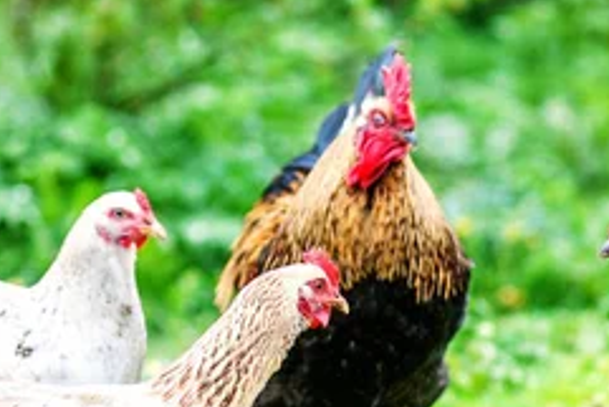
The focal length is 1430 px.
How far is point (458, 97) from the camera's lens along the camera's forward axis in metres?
10.5

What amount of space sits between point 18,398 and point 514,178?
5.48 m

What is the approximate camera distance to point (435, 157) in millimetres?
9206

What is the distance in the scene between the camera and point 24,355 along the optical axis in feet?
14.0

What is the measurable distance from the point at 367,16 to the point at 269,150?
987 mm

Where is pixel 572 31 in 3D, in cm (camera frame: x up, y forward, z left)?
(136, 1142, -212)

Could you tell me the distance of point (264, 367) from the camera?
154 inches

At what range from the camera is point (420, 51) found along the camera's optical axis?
12358 millimetres

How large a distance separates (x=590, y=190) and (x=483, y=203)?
1.62 m

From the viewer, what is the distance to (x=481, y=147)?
31.1ft

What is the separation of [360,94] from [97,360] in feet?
4.26

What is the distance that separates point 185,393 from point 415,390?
1.33m

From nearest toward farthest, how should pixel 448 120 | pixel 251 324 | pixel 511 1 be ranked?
pixel 251 324
pixel 448 120
pixel 511 1

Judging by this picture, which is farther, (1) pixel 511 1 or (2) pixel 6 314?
(1) pixel 511 1

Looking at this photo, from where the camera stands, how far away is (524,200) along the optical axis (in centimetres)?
851

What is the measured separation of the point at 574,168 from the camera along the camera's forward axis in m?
9.83

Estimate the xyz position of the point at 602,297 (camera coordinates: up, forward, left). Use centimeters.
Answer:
(-50, 755, -158)

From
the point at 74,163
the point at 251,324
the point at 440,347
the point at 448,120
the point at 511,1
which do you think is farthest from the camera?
the point at 511,1

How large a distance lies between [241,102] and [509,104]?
8.62 feet

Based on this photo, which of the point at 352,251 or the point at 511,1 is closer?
the point at 352,251

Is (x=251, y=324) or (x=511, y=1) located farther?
(x=511, y=1)

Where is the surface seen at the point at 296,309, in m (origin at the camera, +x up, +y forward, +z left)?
(-0.30, 3.98, 0.02)

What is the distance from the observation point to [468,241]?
783cm
